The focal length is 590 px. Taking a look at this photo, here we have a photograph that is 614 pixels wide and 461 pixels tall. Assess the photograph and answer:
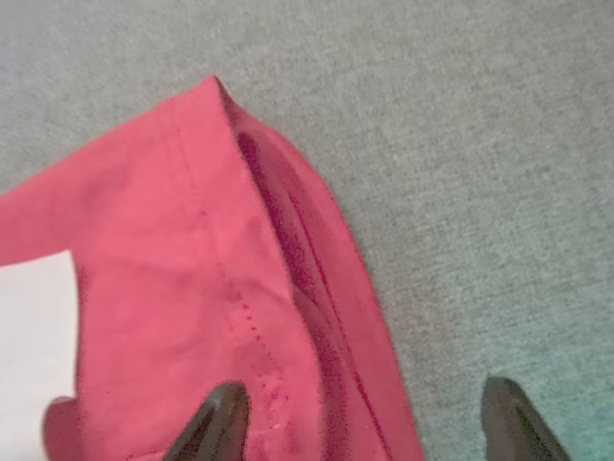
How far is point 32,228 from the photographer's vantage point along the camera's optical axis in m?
0.167

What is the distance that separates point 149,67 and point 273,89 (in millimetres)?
49

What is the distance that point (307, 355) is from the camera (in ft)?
0.394

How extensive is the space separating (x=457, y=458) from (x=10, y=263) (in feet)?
0.422

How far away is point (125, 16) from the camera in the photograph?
8.92 inches

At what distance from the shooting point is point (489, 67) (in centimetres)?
15.5

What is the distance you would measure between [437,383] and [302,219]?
0.053 metres

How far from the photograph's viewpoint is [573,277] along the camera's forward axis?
117 mm

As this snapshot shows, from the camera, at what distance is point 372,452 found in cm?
11.1

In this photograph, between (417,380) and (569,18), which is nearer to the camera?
(417,380)

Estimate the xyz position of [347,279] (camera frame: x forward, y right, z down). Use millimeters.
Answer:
(133, 9, 11)

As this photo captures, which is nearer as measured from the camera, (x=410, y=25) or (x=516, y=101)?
(x=516, y=101)

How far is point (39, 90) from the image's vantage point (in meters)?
0.217

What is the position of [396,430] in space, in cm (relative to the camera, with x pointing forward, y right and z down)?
(11.2, 1.8, 4.0)

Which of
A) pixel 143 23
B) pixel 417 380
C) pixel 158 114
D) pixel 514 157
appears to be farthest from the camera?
pixel 143 23

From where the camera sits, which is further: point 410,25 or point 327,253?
point 410,25

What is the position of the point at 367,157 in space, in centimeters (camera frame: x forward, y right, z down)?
(15.2, 1.5, -1.8)

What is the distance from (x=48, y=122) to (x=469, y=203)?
0.140 m

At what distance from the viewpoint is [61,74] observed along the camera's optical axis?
218 mm

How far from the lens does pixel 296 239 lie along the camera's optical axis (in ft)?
0.463

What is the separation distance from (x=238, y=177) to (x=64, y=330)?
5.7 cm

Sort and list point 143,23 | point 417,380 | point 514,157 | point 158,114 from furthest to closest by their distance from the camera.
point 143,23, point 158,114, point 514,157, point 417,380

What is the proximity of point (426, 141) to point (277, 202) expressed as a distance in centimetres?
3.9
